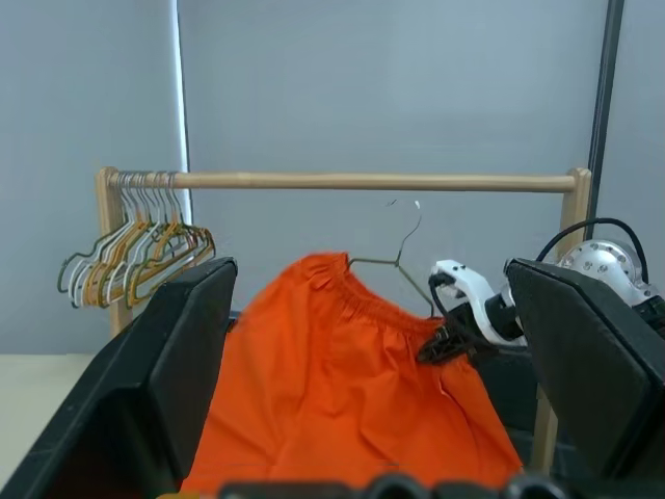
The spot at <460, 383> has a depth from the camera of 477 mm.
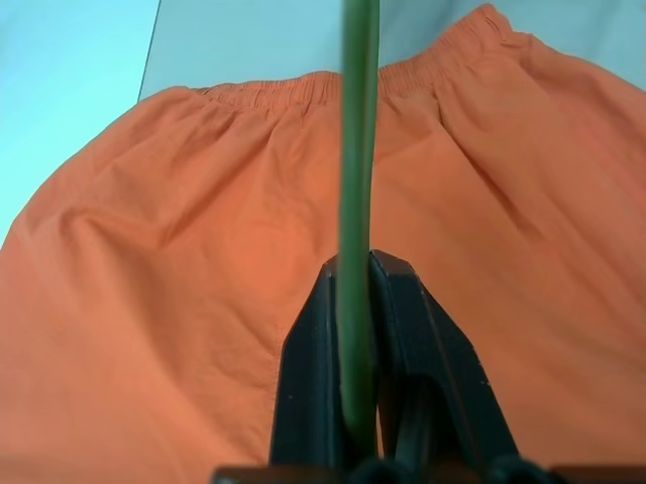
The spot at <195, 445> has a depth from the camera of 201 mm.
